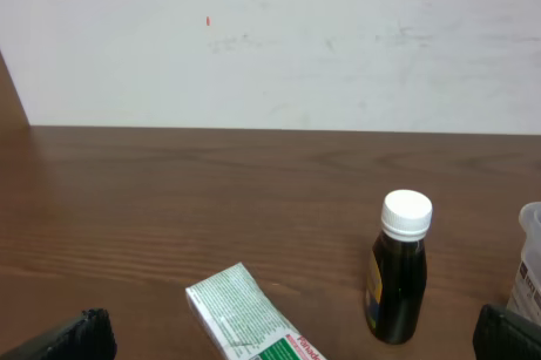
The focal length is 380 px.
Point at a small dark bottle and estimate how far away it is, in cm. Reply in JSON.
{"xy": [397, 267], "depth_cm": 24.2}
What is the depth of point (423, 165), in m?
0.501
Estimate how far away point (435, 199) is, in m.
0.433
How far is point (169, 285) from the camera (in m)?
0.333
